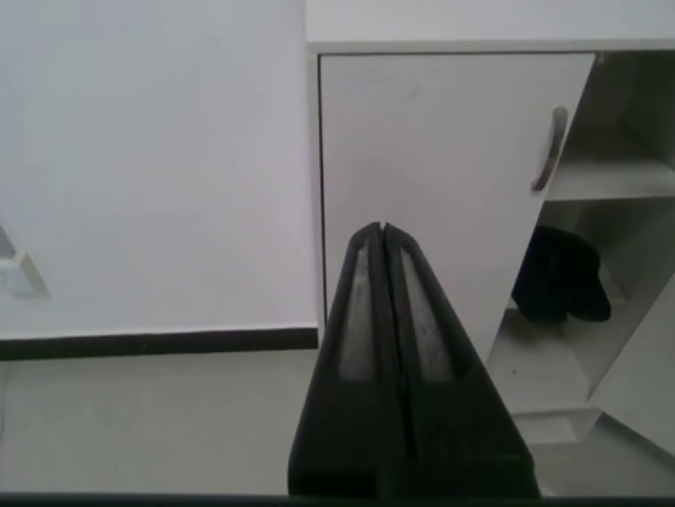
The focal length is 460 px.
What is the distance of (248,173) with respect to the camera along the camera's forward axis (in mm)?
791

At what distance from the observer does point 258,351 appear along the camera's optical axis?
109.6 cm

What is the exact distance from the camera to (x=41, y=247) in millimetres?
873

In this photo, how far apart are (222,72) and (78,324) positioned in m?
0.680

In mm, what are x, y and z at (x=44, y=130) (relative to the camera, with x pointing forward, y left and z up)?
(721, 456, 191)

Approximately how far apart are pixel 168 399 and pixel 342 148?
0.807 m

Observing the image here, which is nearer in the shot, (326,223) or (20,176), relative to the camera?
(326,223)

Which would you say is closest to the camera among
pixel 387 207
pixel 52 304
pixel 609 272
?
pixel 387 207

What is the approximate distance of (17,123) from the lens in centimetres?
71.1

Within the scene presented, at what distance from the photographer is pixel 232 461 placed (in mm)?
920

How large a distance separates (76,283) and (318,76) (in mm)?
785

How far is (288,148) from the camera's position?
30.11 inches

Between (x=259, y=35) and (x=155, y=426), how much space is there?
0.791 metres

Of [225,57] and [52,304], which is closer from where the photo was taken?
[225,57]

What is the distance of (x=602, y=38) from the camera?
1.296 feet

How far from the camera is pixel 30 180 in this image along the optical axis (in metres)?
0.777

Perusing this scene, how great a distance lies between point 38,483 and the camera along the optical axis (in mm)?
866

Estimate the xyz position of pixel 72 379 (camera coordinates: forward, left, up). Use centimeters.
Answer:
(104.3, 60.0, -28.5)

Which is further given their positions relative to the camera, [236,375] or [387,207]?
[236,375]

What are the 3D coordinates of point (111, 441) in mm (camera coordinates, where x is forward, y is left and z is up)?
(948, 466, -388)

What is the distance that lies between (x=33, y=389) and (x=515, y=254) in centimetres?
105.6

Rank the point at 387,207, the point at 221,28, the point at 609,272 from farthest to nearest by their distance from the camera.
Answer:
the point at 609,272, the point at 221,28, the point at 387,207

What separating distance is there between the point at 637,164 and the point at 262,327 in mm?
788
